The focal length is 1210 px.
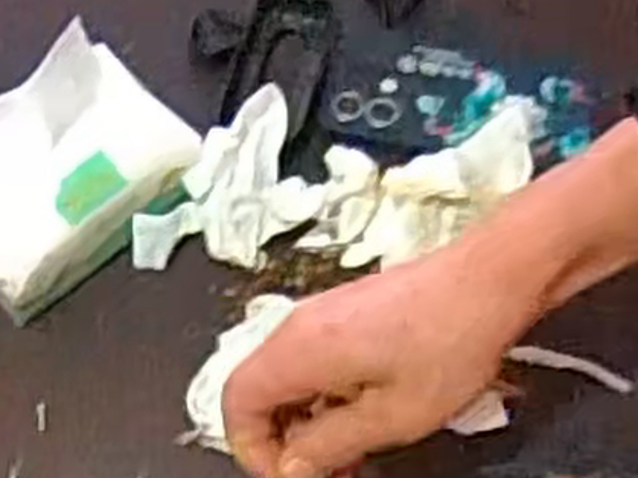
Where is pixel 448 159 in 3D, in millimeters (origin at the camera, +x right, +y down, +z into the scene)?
(74, -46, 696)

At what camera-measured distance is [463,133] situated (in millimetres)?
730

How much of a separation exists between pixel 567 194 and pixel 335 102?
27.6 cm

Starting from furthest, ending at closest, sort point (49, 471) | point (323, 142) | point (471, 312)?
1. point (323, 142)
2. point (49, 471)
3. point (471, 312)

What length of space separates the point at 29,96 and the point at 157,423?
7.58 inches

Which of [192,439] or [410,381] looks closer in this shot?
[410,381]

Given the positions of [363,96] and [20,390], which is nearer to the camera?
[20,390]

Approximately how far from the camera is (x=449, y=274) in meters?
0.482

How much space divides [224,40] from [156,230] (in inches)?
5.50

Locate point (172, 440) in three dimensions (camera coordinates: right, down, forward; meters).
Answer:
(-0.078, 0.108, 0.642)

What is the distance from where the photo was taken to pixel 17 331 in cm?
67.5

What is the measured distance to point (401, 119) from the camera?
0.732 metres

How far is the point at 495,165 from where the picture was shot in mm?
704

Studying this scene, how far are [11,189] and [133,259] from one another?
87mm

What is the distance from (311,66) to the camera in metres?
0.757

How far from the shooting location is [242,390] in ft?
1.608

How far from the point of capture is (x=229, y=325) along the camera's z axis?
67.1cm

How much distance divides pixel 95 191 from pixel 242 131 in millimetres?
91

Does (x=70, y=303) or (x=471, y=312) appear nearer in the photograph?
(x=471, y=312)

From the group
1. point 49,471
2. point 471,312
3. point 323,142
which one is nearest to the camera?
point 471,312

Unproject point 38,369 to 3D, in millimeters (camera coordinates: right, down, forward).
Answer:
(-157, 73, 668)

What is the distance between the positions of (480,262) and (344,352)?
0.210 ft

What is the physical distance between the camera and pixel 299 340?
0.483m
